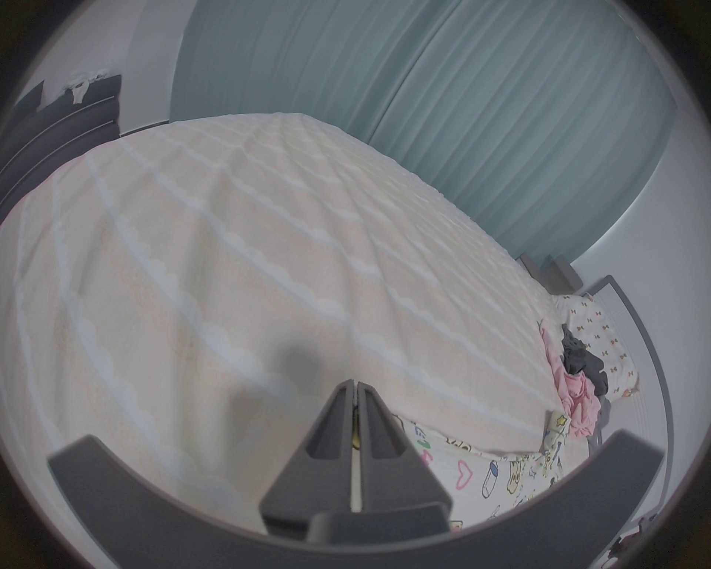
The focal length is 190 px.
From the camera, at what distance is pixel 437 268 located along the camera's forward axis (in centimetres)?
31.2

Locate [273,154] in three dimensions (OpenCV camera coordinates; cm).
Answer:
(-15.2, -24.4, 30.2)

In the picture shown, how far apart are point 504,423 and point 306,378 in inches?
10.34

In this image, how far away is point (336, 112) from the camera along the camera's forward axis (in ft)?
2.60

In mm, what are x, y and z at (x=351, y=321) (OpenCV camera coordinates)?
(-2, 33, 169)

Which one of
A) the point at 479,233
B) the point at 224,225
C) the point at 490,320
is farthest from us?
the point at 479,233

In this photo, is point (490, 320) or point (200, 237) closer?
point (200, 237)

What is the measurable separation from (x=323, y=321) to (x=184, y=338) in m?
0.10

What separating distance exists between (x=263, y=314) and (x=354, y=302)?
8.5 cm

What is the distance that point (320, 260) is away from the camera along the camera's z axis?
19.6 cm

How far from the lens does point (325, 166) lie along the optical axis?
1.166 ft

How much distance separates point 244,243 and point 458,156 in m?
1.12

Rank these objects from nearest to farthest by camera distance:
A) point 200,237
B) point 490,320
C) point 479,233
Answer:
point 200,237 → point 490,320 → point 479,233

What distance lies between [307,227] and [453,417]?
260 mm

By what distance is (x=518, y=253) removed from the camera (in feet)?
3.71

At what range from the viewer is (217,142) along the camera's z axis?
25.8 cm

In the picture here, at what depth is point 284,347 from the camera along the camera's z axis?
131 mm

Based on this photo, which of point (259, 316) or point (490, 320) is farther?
point (490, 320)

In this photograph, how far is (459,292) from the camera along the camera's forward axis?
301mm

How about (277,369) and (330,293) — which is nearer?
(277,369)

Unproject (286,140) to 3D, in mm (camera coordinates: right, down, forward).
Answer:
(-161, -336, 371)

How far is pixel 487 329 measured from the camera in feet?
0.92

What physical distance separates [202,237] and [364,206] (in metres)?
0.25
